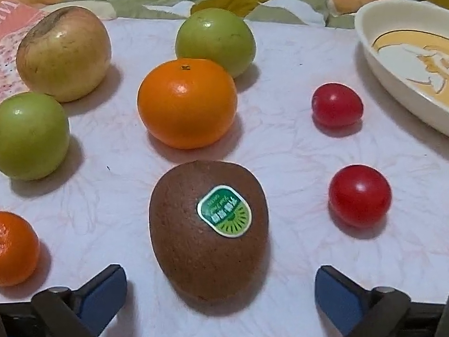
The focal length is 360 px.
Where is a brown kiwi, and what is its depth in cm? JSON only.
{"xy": [209, 266], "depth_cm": 13.7}
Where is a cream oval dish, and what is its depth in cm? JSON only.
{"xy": [444, 65], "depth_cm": 26.5}
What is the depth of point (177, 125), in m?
0.190
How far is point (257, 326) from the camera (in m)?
0.149
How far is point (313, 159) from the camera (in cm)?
20.7
